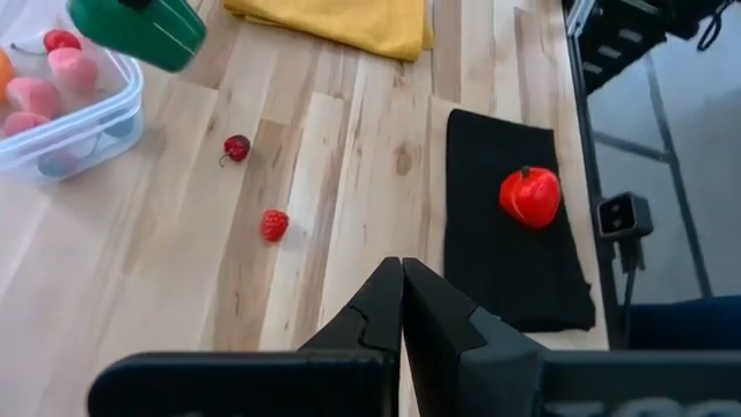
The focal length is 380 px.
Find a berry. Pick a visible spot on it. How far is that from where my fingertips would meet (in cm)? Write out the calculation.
Where the fingertips would meet: at (407, 277), depth: about 11.0 cm
Berry: at (273, 226), depth: about 32.0 cm
Ahead = object depth - fingertip depth = 32.0 - 11.0 = 21.0 cm
Right of the fingertips: about -9.4 cm
Down from the fingertips: about -0.7 cm
Total distance = sqrt(ahead^2 + right^2 + down^2) = sqrt(21.0^2 + (-9.4)^2 + (-0.7)^2) = 23.0 cm
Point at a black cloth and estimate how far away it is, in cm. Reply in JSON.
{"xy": [513, 266], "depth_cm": 38.1}
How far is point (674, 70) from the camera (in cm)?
239.0
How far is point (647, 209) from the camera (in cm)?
41.3
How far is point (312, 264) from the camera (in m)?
0.33
